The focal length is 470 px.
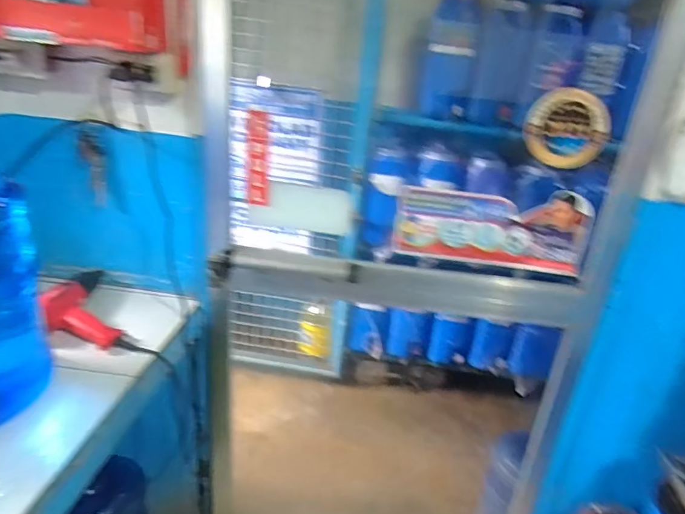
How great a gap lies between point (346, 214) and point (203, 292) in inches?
34.37

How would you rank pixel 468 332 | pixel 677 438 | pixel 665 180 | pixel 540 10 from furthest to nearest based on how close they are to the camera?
1. pixel 468 332
2. pixel 540 10
3. pixel 677 438
4. pixel 665 180

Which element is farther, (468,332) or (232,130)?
(468,332)

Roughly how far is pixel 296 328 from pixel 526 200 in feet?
3.735

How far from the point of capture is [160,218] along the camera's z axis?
968mm

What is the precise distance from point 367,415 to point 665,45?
1763 millimetres

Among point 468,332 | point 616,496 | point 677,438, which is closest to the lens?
point 677,438

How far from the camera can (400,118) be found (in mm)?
1806

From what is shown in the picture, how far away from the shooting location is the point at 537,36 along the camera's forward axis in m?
1.562

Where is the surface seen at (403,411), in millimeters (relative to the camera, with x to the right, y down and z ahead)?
(279, 692, 2096)

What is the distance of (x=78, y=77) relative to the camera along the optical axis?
99.7 cm

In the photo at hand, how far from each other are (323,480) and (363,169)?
4.161 feet

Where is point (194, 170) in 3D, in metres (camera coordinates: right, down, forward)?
(-0.309, -0.184, 1.014)

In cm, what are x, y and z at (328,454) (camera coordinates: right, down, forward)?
(-5.3, 83.4, 200.6)

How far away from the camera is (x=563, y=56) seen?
1.606m

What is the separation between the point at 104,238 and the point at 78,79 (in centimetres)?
37.9

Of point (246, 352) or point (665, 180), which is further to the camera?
point (246, 352)

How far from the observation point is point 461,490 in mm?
1852

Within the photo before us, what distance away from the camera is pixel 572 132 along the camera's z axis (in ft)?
2.881

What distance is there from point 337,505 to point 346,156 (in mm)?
1380

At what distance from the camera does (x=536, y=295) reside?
1.086m

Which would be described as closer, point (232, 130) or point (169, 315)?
point (232, 130)

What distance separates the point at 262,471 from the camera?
1.874 meters
